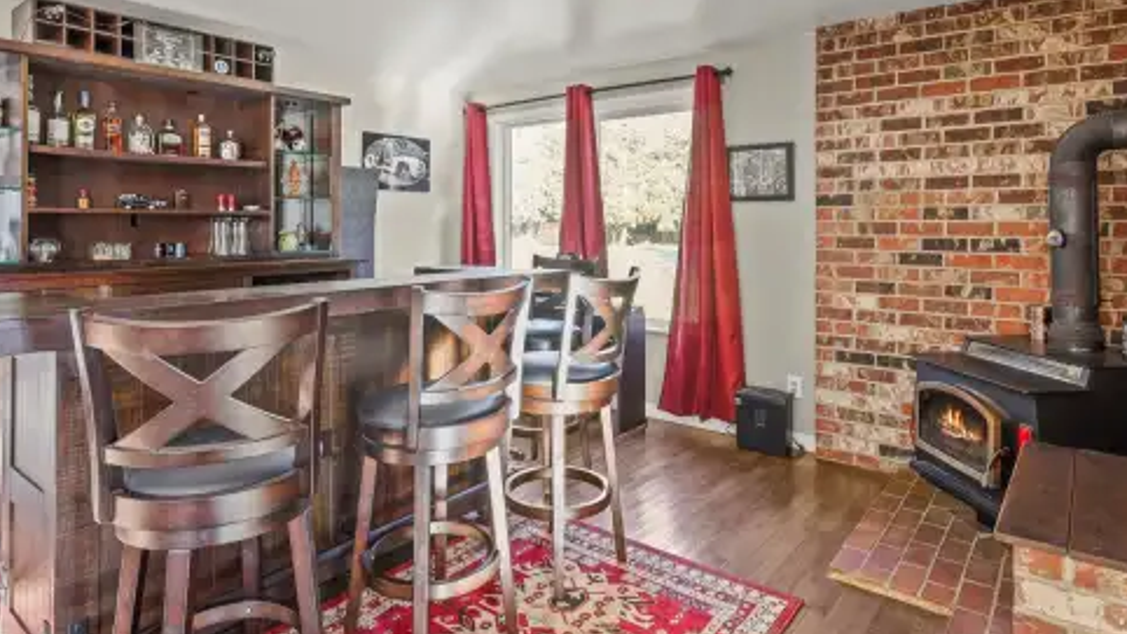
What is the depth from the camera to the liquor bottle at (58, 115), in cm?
321.1
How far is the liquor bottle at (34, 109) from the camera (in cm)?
312.8
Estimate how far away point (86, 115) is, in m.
3.287
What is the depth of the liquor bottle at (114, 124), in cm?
340.2
